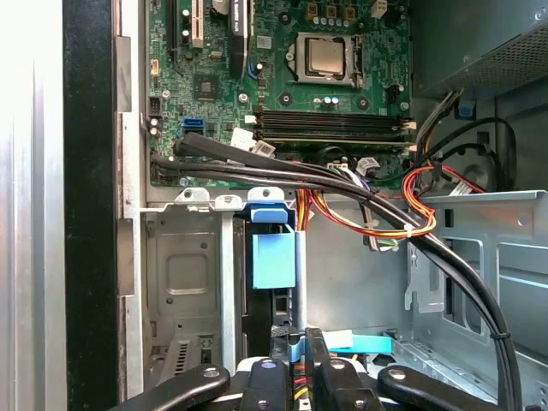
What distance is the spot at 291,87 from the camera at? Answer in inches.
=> 12.1 in.
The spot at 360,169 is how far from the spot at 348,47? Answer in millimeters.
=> 116 mm.
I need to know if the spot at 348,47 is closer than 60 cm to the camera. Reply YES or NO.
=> YES.
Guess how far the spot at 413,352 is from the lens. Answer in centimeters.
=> 29.1 cm.
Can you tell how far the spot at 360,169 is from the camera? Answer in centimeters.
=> 30.4 cm.
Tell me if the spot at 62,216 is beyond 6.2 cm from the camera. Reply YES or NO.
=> YES.
